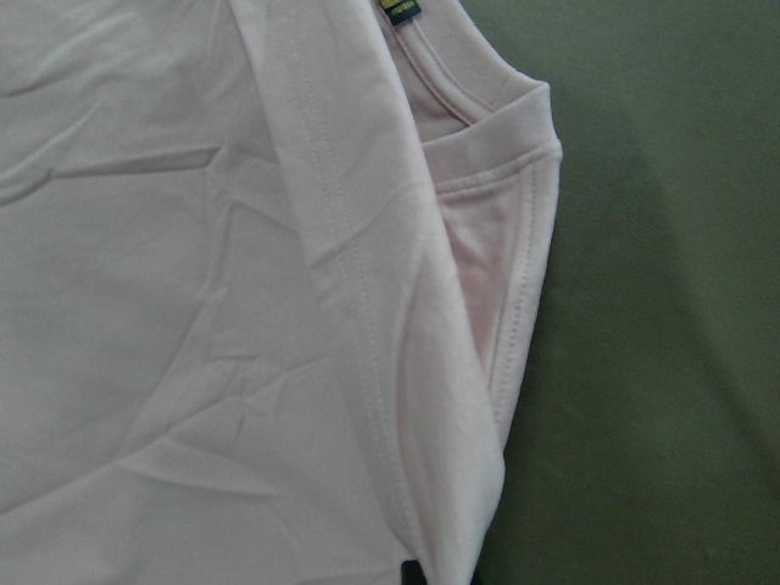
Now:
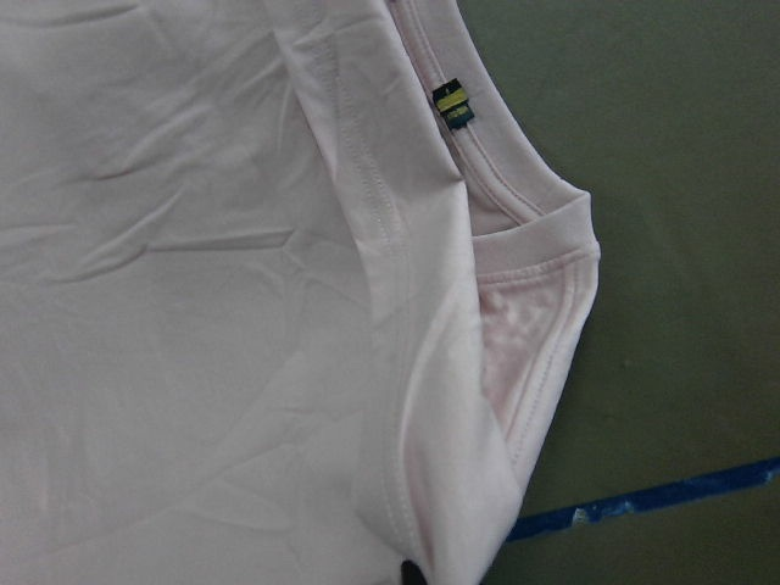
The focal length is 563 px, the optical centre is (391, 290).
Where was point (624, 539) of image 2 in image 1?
out of view
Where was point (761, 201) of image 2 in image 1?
out of view
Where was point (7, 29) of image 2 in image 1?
out of view
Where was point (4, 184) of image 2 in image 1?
out of view
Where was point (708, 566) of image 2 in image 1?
out of view
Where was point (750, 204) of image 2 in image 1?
out of view
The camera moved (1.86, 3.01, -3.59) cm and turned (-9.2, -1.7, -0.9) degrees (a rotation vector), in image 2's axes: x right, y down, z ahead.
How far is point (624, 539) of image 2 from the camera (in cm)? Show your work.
In image 1: out of view, so can't triangulate
Estimated depth ≈ 24.5 cm
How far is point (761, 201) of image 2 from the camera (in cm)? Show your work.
In image 1: out of view, so can't triangulate
Estimated depth ≈ 21.2 cm
